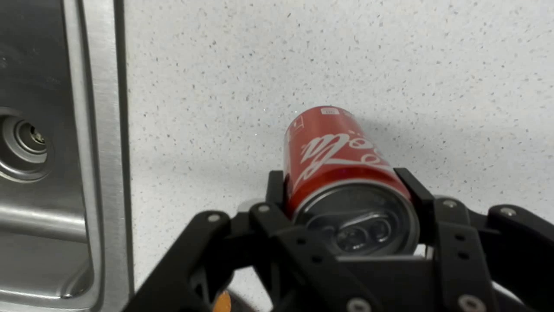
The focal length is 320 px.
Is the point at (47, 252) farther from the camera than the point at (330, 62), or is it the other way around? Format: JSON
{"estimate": "point at (47, 252)"}

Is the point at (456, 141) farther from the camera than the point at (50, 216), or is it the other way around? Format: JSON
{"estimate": "point at (50, 216)"}

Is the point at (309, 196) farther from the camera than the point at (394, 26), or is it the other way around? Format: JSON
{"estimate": "point at (394, 26)"}

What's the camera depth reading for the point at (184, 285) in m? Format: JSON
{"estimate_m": 0.084}

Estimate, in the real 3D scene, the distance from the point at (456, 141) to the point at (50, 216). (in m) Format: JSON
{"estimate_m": 0.552}

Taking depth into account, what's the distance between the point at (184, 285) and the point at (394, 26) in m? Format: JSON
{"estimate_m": 0.245}

